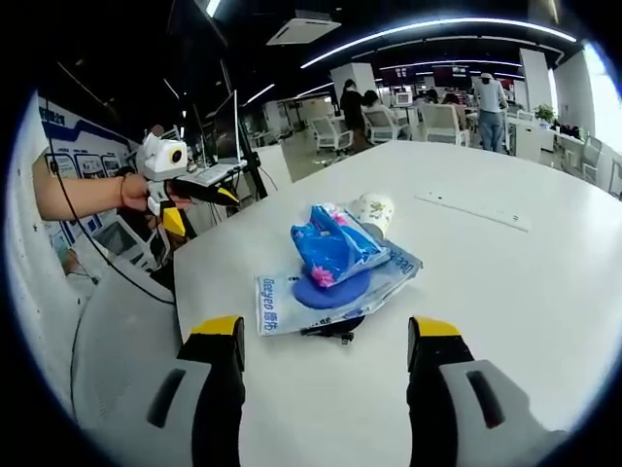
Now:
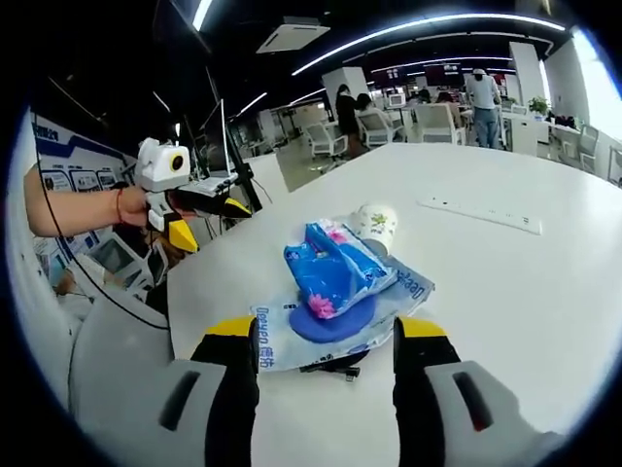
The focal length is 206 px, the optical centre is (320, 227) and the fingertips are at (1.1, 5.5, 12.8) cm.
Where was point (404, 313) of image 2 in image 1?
[395, 286]
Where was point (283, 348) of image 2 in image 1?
[286, 314]
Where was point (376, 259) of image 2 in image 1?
[372, 240]
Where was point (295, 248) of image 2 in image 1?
[301, 227]
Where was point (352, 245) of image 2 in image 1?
[351, 228]
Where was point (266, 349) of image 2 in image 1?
[271, 314]
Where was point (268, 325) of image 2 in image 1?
[273, 294]
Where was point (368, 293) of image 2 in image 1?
[364, 267]
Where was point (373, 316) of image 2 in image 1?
[368, 287]
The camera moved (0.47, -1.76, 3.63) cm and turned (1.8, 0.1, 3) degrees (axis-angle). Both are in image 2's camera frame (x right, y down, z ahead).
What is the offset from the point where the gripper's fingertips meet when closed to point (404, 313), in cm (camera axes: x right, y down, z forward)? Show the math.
Same point in image 1: (395, 286)
Lens distortion: too large to triangulate
Depth by eye: about 18.2 cm
Right of the camera: about 8.5 cm
Down from the camera: about 8.8 cm
Offset = (right, down, depth) - fingertips = (8.5, 8.8, 18.2) - (1.1, 5.5, 12.8) = (7.4, 3.3, 5.4) cm
Between the fingers? no
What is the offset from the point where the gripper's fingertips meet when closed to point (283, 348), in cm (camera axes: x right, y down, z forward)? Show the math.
Same point in image 1: (286, 314)
Lens distortion: too large to triangulate
Depth by eye: about 19.6 cm
Right of the camera: about -4.1 cm
Down from the camera: about 13.5 cm
Offset = (right, down, depth) - fingertips = (-4.1, 13.5, 19.6) - (1.1, 5.5, 12.8) = (-5.2, 8.0, 6.8) cm
Between the fingers? no
